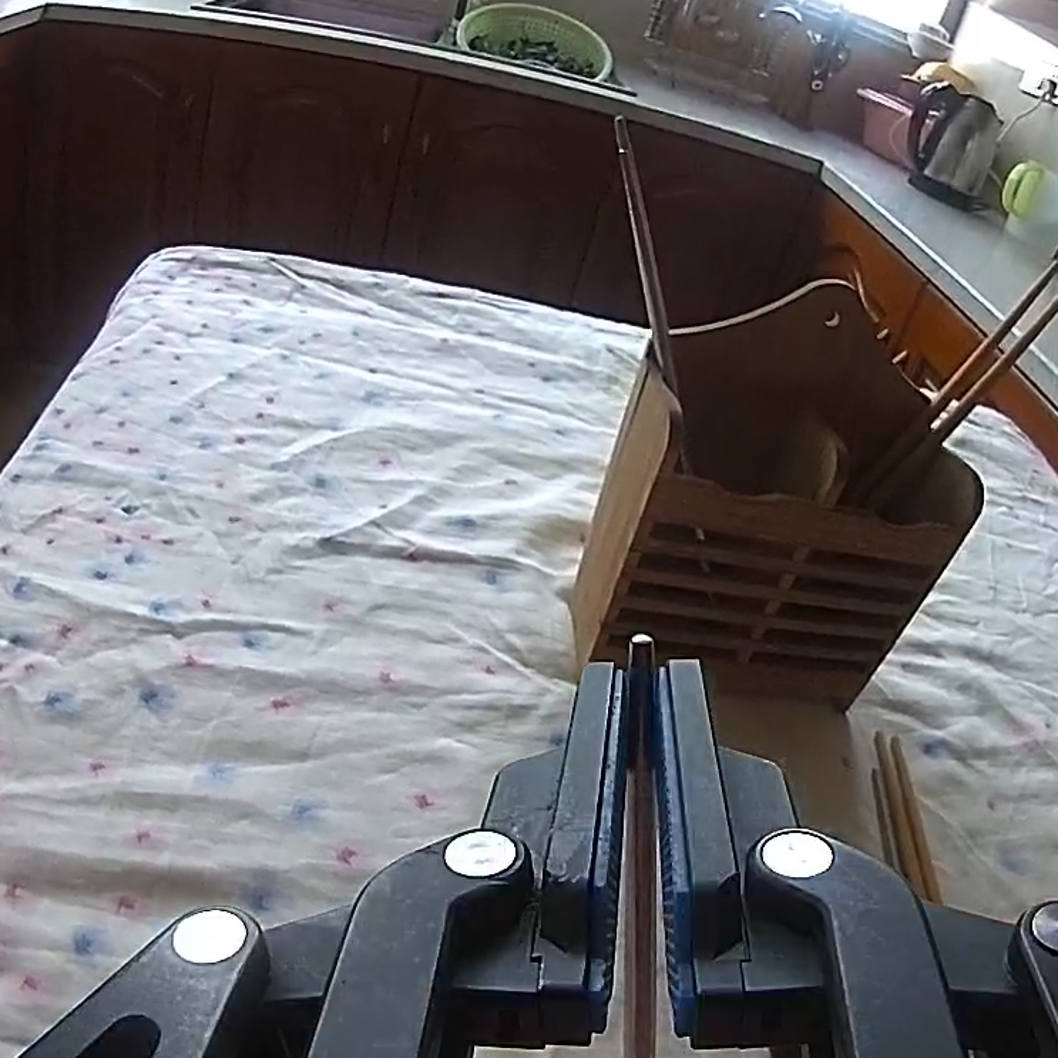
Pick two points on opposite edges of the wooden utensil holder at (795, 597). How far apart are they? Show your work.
True span ≈ 18.6 cm
Edges: (735, 689), (851, 287)
Span in pixels = sqrt((851 - 735)^2 + (689 - 287)^2) = 418 px
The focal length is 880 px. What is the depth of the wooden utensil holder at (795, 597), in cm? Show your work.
Distance from the camera = focal length * true span / span in pixels = 880 * 18.6 / 418 = 39.2 cm
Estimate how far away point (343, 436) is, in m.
0.474
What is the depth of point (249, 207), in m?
1.375
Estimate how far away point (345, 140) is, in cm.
133.9
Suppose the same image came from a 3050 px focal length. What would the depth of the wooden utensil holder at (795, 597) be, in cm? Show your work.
Distance from the camera = focal length * true span / span in pixels = 3050 * 18.6 / 418 = 135.7 cm
